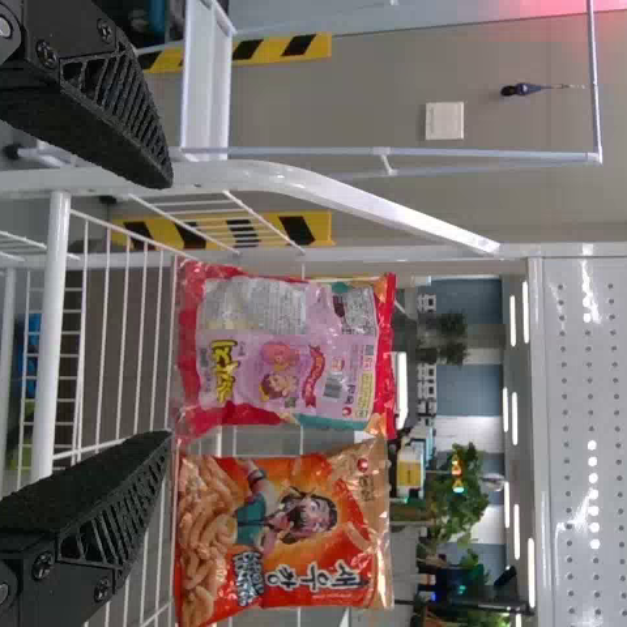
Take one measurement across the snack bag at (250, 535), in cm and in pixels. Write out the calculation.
Real size ≈ 20.2 cm
Edge pixels: (176, 542), (387, 523)
Size in the image = √((387 - 176)² + (542 - 523)²) = 212 px
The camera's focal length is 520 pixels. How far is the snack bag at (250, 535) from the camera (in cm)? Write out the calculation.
Distance from the camera = focal length · real size / size in the image = 520 · 20.2 / 212 = 49.5 cm
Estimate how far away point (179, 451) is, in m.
0.50
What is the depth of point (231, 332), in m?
0.48
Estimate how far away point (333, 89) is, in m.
1.67
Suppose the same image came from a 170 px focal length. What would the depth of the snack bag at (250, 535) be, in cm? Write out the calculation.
Distance from the camera = focal length · real size / size in the image = 170 · 20.2 / 212 = 16.2 cm
